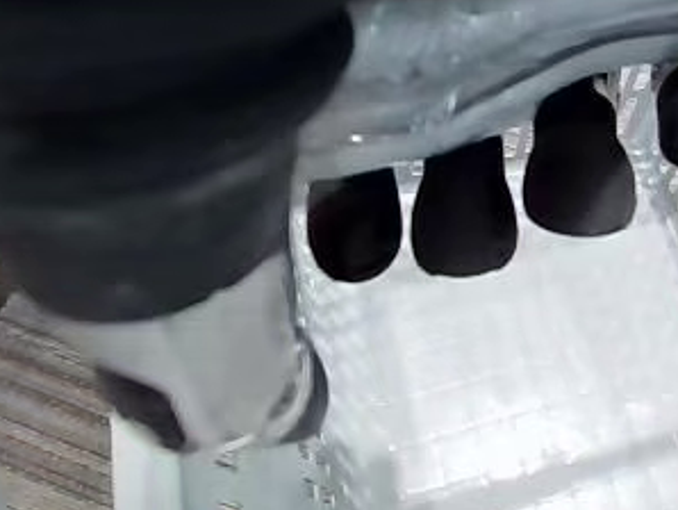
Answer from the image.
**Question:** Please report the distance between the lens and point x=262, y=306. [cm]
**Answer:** 8.1 centimetres.

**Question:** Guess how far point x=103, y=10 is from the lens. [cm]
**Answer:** 5.1 centimetres.

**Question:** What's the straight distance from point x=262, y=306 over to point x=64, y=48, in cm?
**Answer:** 3.7 centimetres.

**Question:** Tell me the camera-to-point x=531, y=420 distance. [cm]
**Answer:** 34.8 centimetres.

